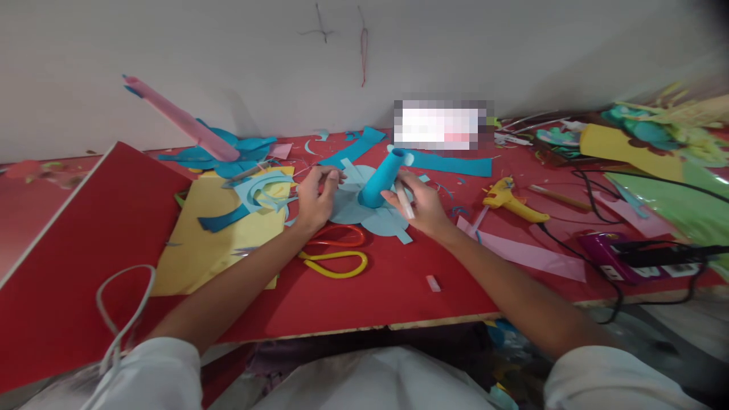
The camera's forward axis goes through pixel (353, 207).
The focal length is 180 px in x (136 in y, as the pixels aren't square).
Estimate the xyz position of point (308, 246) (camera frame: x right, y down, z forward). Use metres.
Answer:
(-0.082, 0.095, 0.329)

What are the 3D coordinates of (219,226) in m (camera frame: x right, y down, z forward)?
(-0.271, 0.051, 0.364)

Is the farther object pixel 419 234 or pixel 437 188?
pixel 437 188

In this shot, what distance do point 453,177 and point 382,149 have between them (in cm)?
19.4

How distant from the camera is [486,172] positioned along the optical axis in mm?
415

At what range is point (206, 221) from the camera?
0.373 m

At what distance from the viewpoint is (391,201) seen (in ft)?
0.890

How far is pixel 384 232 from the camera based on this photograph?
334 mm

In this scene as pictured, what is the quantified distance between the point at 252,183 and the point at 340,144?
253 millimetres

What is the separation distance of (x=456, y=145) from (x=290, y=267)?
0.667 meters

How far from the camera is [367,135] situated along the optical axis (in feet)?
1.588

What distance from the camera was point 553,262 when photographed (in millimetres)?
312

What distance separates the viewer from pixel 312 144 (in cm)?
48.4

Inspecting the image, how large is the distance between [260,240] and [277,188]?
152 millimetres

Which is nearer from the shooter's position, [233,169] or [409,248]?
[409,248]

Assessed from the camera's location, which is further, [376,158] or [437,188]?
[376,158]

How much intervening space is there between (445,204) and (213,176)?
1.772 ft

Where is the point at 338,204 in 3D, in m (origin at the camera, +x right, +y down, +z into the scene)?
(-0.030, -0.006, 0.356)

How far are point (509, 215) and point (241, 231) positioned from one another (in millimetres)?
533

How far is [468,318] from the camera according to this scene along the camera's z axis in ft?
0.887

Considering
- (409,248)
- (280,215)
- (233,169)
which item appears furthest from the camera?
(233,169)

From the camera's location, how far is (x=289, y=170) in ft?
1.431

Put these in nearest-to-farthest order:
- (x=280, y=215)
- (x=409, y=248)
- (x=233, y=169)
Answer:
(x=409, y=248), (x=280, y=215), (x=233, y=169)
